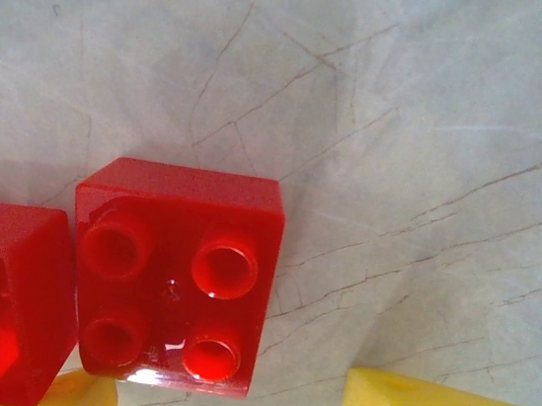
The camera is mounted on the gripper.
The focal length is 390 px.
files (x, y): not in view
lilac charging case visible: no
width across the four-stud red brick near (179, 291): 3.2 cm
